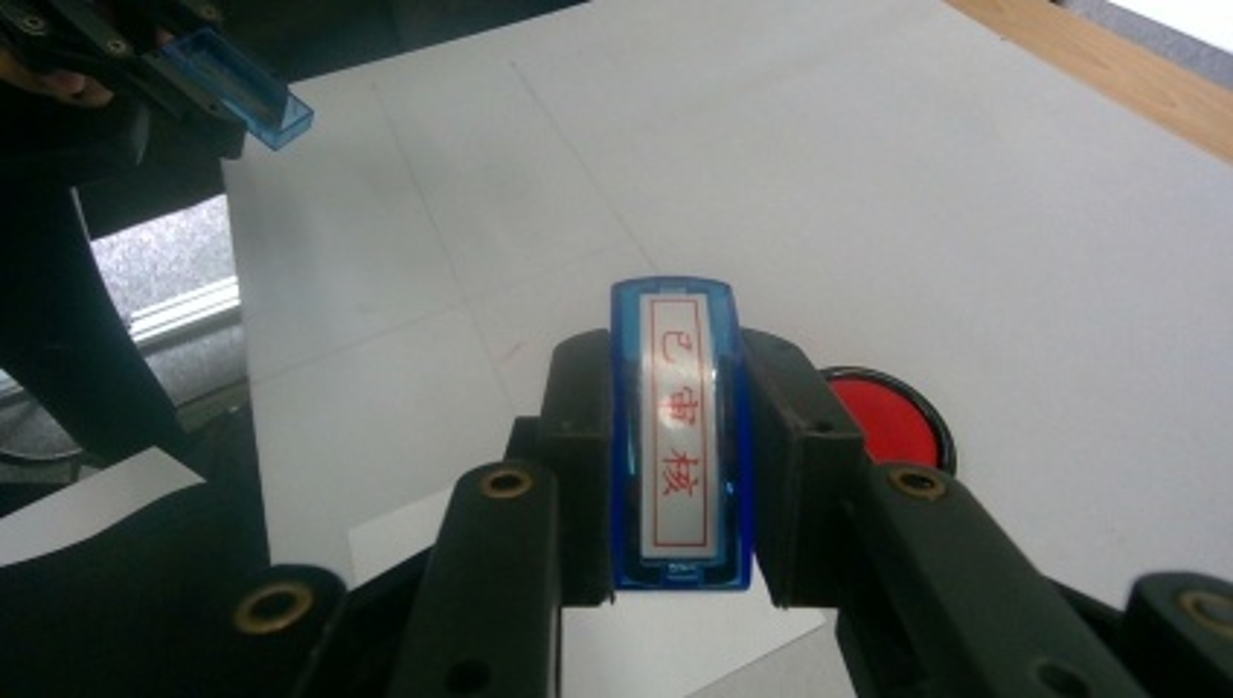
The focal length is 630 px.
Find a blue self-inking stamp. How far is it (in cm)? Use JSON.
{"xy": [681, 478], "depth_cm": 8.9}
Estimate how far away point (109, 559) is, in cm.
26.1
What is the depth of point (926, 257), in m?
0.31
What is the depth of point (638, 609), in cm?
22.3
